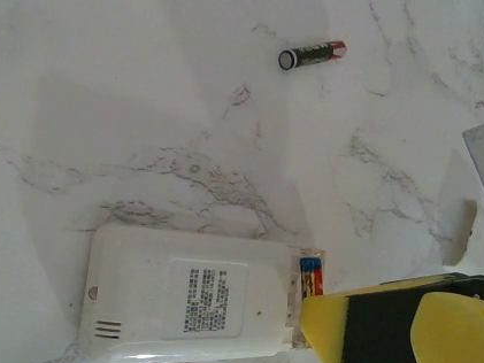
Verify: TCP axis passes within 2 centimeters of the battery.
nope
